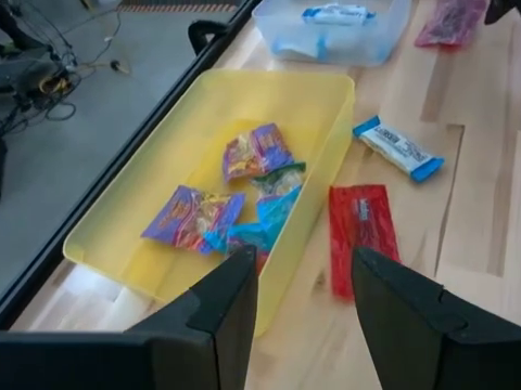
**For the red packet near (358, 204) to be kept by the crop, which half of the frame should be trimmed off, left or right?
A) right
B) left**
B) left

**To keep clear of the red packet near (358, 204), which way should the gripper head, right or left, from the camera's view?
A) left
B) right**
A) left

